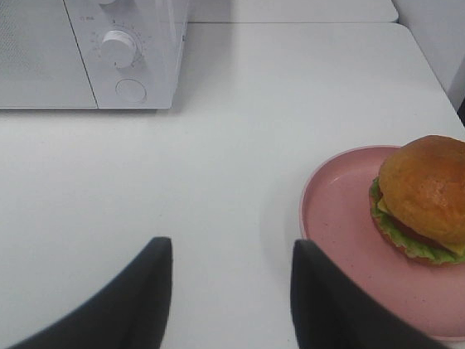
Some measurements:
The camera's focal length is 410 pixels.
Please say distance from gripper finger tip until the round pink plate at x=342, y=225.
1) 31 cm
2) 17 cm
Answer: 1
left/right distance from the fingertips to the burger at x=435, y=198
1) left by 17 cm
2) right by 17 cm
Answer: 2
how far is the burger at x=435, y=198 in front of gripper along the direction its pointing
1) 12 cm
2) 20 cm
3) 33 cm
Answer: 2
